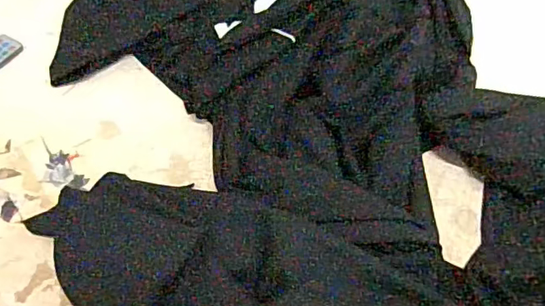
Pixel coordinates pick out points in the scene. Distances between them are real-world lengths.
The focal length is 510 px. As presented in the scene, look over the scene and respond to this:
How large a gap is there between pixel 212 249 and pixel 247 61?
0.19m

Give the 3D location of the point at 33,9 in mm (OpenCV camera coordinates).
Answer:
(-299, -180, 614)

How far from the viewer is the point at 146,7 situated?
565 millimetres

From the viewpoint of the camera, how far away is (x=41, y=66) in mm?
555

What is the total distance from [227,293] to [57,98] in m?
0.28

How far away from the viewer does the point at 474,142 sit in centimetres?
49.0

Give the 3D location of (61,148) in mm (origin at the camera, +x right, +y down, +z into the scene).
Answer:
(-208, -5, 485)

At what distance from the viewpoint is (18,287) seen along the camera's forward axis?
39.5cm

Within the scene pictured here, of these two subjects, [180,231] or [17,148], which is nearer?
[180,231]

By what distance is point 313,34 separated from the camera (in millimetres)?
493

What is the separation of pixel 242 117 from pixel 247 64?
0.06 m

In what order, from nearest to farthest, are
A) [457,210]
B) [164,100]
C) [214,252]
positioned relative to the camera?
[214,252] < [457,210] < [164,100]

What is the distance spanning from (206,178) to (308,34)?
166 mm

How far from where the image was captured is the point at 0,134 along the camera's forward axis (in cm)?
49.0

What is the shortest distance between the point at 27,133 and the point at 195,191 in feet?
0.64

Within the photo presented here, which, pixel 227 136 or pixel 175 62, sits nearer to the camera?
pixel 227 136

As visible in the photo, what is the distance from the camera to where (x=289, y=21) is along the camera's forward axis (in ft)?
1.66

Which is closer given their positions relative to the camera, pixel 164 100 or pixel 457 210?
pixel 457 210

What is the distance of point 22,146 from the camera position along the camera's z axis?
1.593 feet

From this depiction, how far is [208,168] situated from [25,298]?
0.626 feet

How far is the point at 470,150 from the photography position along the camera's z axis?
489mm

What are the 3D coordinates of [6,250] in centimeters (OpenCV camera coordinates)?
(-22.6, 8.3, 41.2)

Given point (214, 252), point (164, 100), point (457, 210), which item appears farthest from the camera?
point (164, 100)
